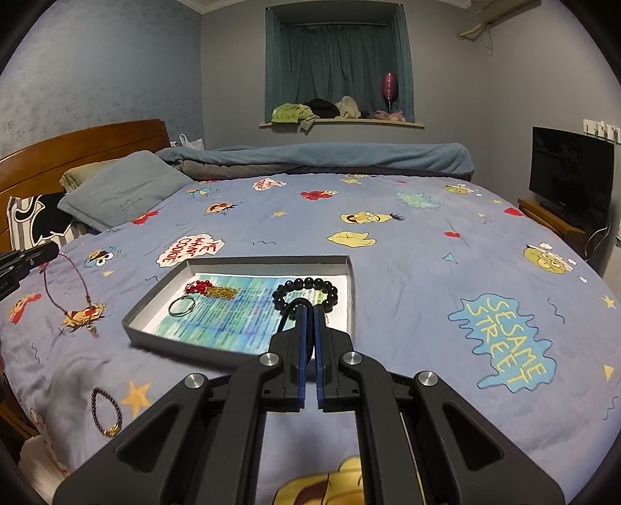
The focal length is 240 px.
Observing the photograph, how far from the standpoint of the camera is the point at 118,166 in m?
0.874

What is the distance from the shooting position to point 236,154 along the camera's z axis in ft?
4.044

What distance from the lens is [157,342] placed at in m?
0.229

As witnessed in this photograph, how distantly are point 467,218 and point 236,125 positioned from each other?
7.746 feet

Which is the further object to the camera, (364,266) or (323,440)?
(364,266)

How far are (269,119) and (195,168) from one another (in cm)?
125.0

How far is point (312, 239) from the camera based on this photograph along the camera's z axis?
0.498 metres

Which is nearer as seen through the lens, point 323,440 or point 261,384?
point 261,384

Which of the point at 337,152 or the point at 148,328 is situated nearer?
the point at 148,328

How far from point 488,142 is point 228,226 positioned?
2458 mm

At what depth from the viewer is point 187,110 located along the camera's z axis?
1.828 metres

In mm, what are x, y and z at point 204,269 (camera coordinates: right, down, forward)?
(-187, 27, 406)

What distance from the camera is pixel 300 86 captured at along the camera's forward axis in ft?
7.602

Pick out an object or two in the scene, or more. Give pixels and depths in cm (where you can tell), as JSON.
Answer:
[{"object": "bedspread", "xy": [408, 272], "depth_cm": 35.6}, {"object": "thin black cord bracelet", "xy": [297, 307]}]

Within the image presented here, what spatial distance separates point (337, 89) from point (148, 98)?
204.0 centimetres

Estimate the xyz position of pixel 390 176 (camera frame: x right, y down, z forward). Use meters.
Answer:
(0.406, -0.385, 1.080)

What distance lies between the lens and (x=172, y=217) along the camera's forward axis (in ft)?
2.389

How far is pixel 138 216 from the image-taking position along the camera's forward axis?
0.756 metres
